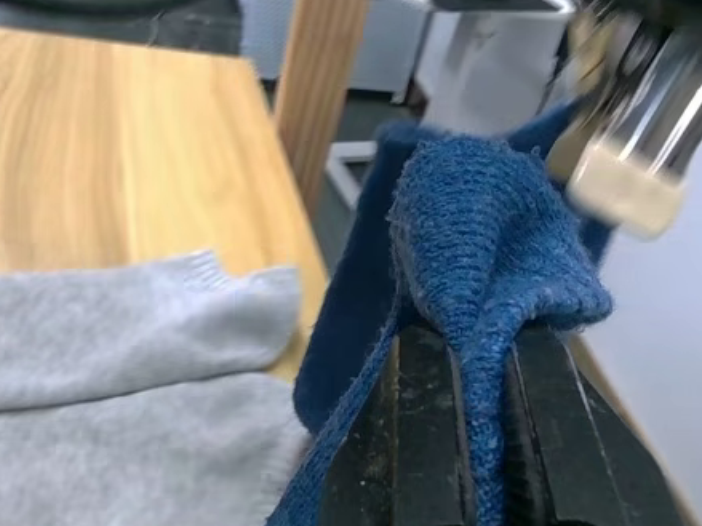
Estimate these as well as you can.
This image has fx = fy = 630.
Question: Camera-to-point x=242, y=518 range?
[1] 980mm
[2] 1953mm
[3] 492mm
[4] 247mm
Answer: 4

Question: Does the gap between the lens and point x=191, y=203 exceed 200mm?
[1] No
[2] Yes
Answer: 2

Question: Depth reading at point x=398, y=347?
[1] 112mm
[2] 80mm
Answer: 2

